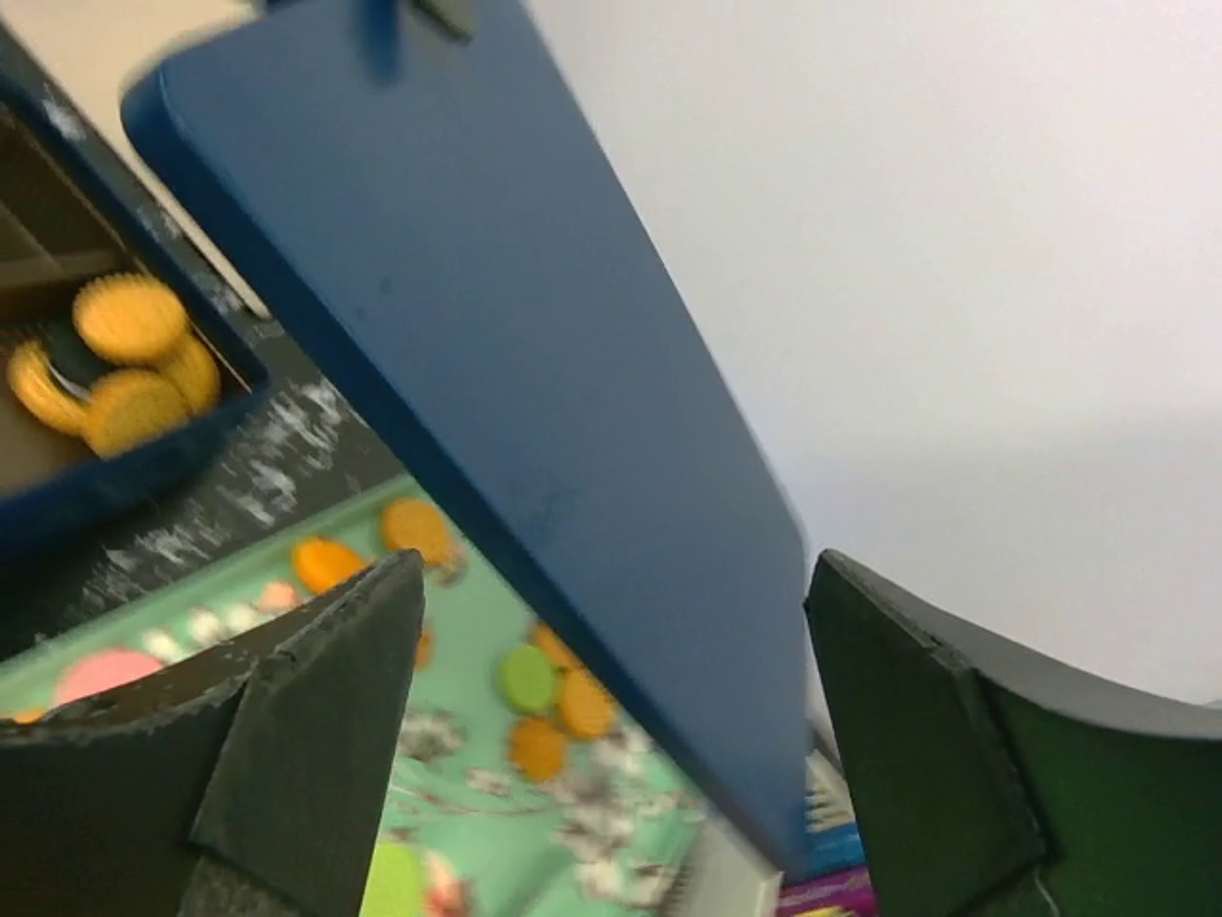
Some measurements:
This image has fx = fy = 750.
which is nearer, the pink disc or the lid -> the lid
Edge to edge, how wide is the orange cookie at <537, 744>? -> about 1.6 in
How far off is the pink disc at <104, 669> from the lid at <405, 182>? -> about 10.7 in
What's the camera depth reading for the orange cookie at <537, 744>? -> about 18.4 in
